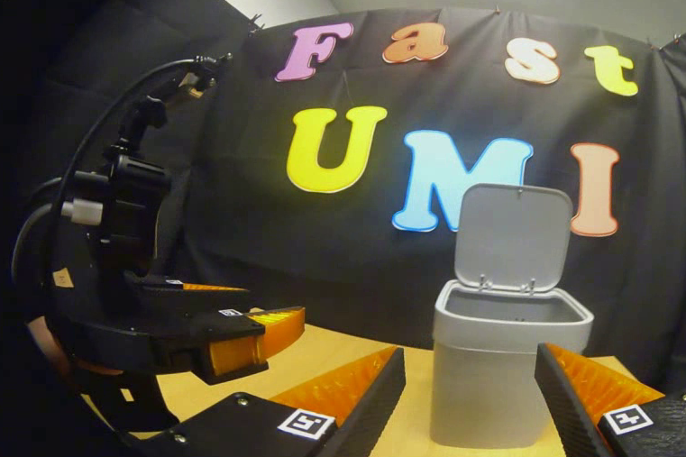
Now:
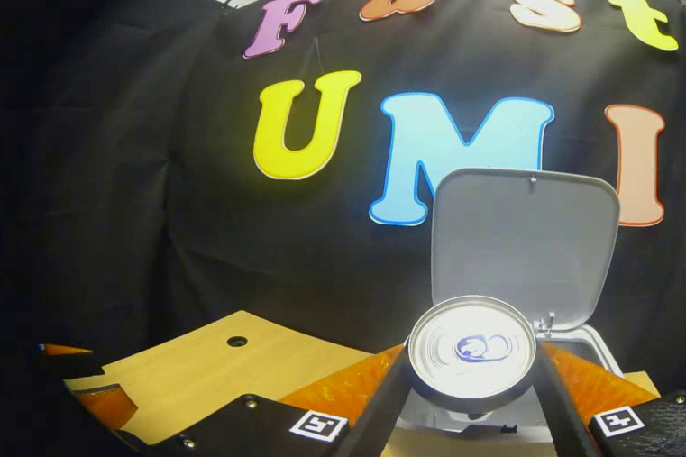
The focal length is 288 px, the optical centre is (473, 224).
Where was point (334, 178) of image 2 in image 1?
[361, 192]
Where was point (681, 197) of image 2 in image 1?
[633, 214]
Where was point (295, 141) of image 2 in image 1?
[328, 160]
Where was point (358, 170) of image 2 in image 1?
[383, 188]
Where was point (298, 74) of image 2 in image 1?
[330, 103]
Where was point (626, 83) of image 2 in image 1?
[591, 124]
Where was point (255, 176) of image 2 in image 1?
[286, 187]
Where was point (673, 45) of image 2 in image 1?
[634, 90]
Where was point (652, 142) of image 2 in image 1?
[607, 172]
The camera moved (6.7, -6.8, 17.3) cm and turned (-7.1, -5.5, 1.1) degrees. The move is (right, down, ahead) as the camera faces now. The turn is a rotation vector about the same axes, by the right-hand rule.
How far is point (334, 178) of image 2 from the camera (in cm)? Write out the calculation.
In image 1: (361, 192)
Lens distortion: too large to triangulate
Depth by eye ≈ 55.3 cm
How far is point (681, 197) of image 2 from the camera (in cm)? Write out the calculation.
In image 1: (633, 214)
Lens distortion: too large to triangulate
Depth by eye ≈ 53.1 cm
